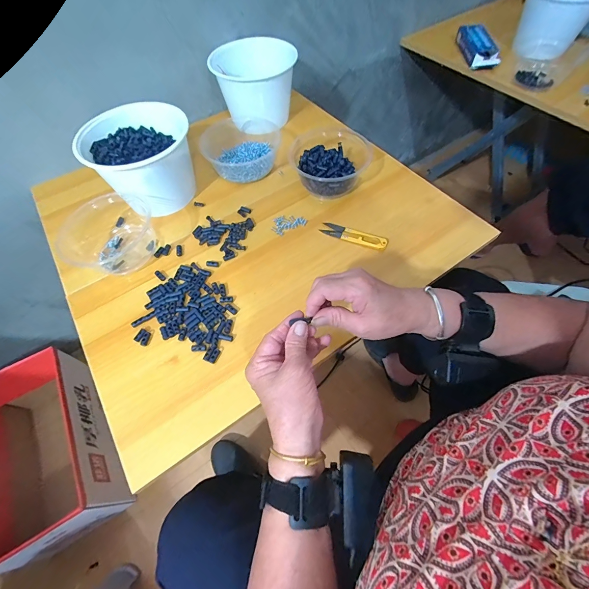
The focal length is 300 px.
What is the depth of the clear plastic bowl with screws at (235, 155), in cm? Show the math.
Opposite edges: (198, 143), (280, 143)
Real size ~ 15.3 cm
Apparent size = 280 - 198 = 82 px
Depth = focal length * real size / apparent size = 300 * 15.3 / 82 = 56.0 cm
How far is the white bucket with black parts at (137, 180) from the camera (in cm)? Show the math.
Opposite edges: (74, 156), (191, 157)
Real size ~ 19.2 cm
Apparent size = sqrt((191 - 74)**2 + (157 - 156)**2) = 117 px
Depth = focal length * real size / apparent size = 300 * 19.2 / 117 = 49.2 cm
